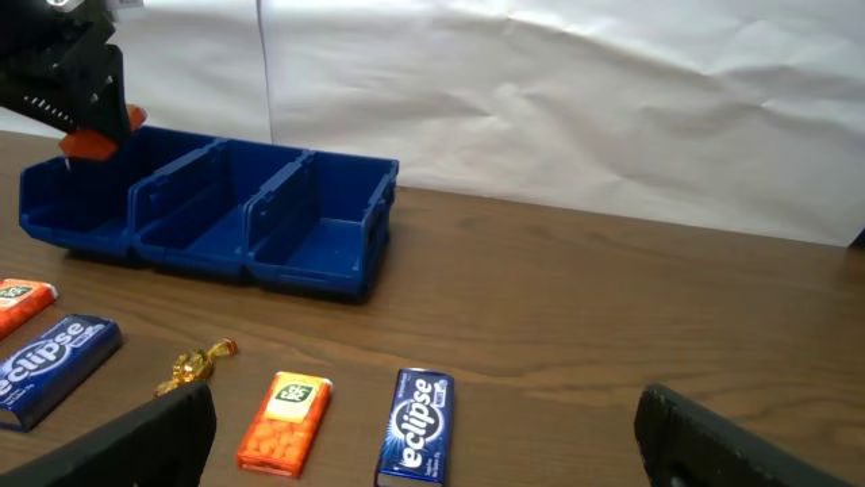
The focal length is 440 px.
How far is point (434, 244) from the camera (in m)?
0.498
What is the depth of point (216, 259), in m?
0.369
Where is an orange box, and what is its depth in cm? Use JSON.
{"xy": [280, 433], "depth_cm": 25.9}
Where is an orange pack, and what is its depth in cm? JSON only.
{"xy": [29, 296], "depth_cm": 33.4}
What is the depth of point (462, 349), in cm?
35.5
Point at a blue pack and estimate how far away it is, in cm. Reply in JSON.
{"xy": [412, 459], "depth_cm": 24.0}
